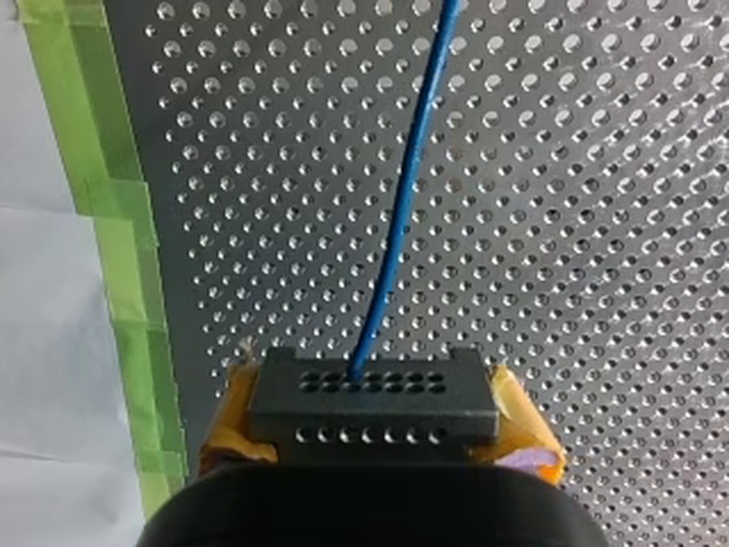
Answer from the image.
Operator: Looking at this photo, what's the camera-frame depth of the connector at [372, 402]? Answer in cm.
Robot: around 11.3 cm
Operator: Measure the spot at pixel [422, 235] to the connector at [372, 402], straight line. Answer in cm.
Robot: around 32.7 cm
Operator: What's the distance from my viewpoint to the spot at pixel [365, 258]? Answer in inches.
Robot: around 17.6 in
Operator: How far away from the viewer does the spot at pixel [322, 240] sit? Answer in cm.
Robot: around 44.7 cm
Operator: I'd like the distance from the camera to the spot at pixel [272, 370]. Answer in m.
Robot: around 0.123 m
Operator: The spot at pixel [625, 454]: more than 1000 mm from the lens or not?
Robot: no
